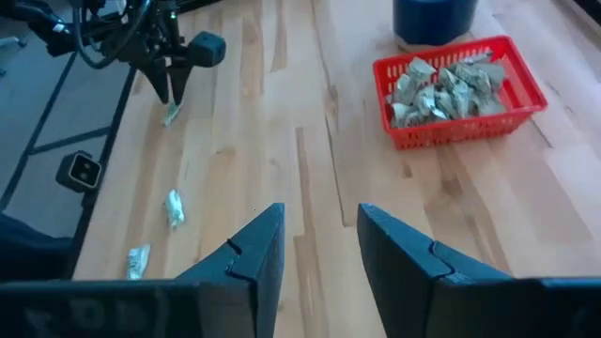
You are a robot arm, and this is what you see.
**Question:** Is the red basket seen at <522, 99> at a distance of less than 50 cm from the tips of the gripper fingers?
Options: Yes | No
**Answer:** Yes

